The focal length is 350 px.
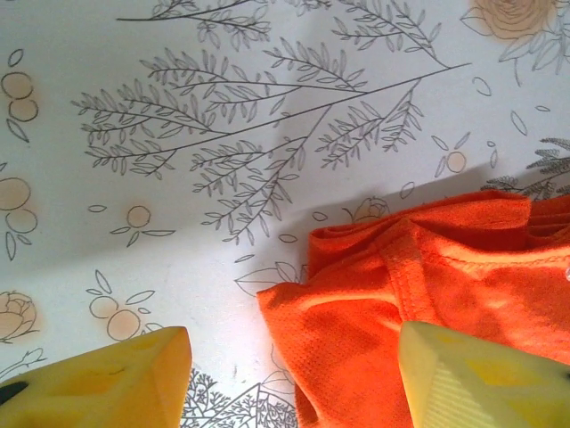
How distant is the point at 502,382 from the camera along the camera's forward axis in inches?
2.77

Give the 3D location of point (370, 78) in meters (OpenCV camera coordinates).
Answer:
(0.033, -0.055, 0.139)

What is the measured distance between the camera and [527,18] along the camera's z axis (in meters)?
0.148

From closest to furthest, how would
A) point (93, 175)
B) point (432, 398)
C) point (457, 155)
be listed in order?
point (432, 398) → point (93, 175) → point (457, 155)

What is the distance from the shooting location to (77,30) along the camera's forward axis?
0.388ft

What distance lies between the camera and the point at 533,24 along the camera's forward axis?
0.149 meters

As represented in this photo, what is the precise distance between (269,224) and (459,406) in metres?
0.091

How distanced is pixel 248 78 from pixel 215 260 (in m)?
0.071

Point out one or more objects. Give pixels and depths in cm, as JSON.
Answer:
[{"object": "t-shirt", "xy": [428, 284], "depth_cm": 13.6}]

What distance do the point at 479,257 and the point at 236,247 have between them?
0.096 meters

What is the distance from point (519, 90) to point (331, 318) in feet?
0.423

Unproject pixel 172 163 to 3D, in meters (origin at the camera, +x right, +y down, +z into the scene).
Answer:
(-0.043, -0.019, 0.129)

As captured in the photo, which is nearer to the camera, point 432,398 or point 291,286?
point 432,398

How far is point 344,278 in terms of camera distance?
129 mm

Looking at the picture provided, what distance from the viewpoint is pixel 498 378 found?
71 mm

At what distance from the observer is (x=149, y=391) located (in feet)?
0.228

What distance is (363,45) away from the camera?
137 mm
